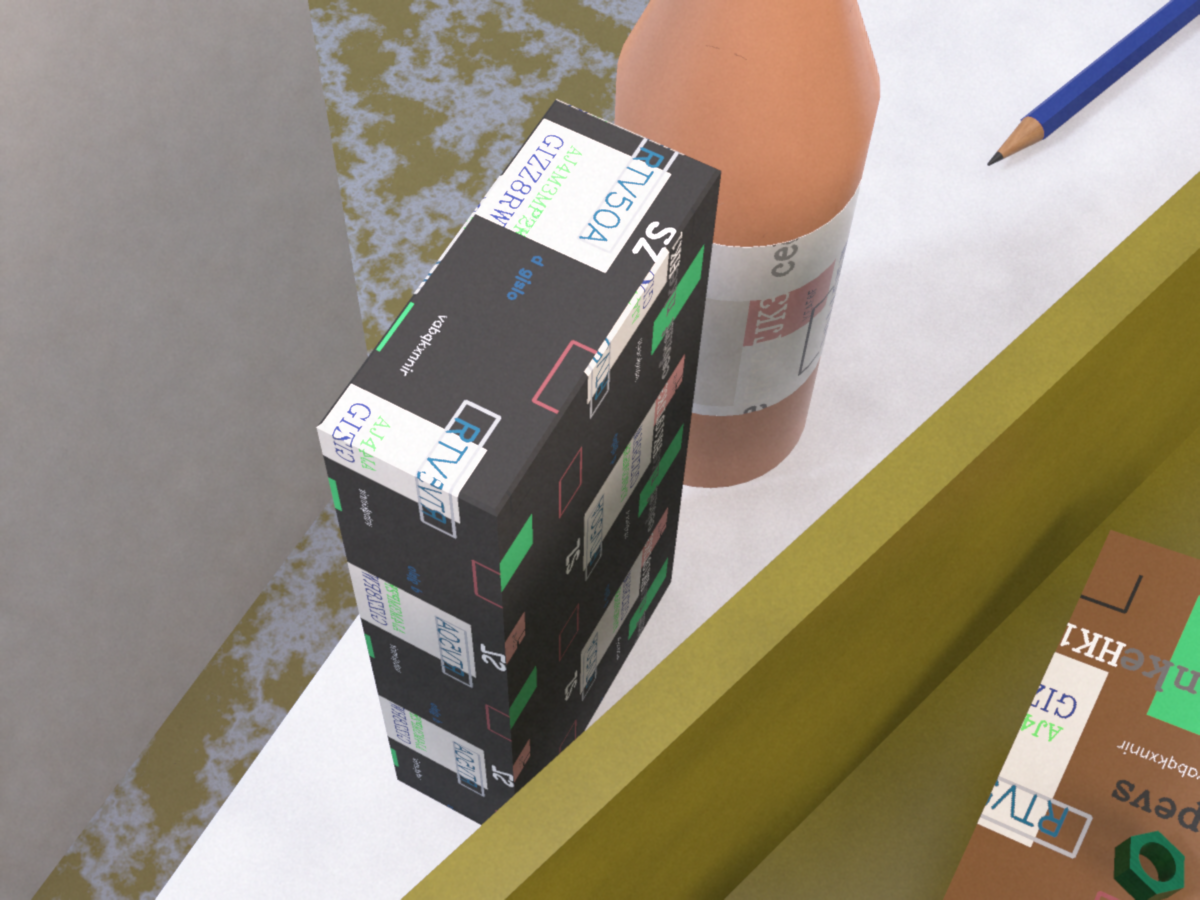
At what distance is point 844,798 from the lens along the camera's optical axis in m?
0.466

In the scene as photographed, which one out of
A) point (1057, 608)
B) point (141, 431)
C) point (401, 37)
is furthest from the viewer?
point (401, 37)

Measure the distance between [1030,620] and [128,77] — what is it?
587 mm

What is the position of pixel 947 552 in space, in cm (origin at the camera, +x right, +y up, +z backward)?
(7.0, -2.1, -36.5)

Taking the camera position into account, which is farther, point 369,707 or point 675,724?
point 369,707

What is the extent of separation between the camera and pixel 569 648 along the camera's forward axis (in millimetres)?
410

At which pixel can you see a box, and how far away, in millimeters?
(526, 455), 310 millimeters

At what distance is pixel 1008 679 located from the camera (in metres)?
0.483

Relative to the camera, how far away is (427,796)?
0.467 m

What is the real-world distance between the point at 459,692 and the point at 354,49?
52.67 inches

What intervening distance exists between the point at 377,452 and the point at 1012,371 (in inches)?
4.63

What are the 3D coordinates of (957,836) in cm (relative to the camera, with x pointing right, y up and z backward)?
(9.1, -9.9, -46.2)

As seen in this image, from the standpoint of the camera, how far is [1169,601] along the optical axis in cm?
41.2

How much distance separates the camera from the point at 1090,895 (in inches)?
15.49

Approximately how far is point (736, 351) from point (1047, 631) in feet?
0.396

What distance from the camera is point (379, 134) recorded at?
1595 mm

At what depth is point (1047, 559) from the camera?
0.476 meters

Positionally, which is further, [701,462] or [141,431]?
[141,431]
